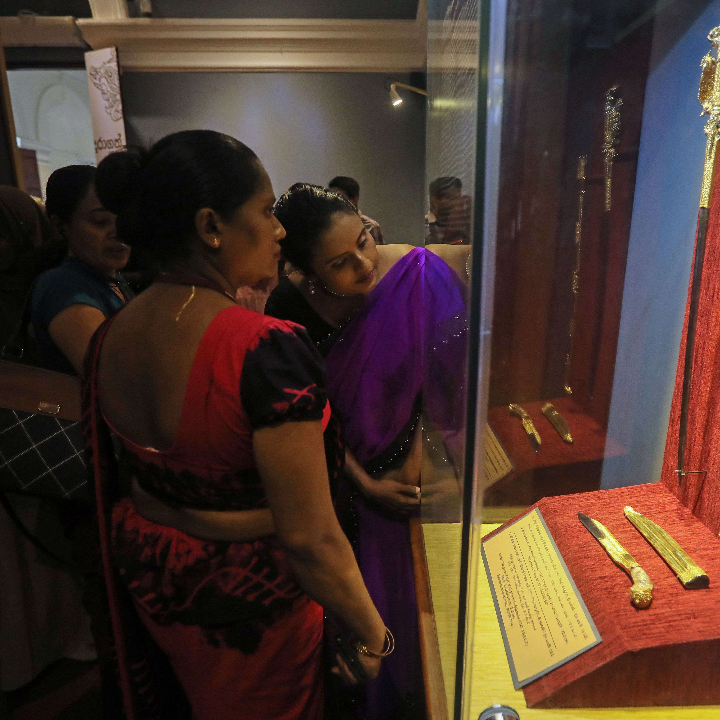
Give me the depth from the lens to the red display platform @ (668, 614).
818 millimeters.
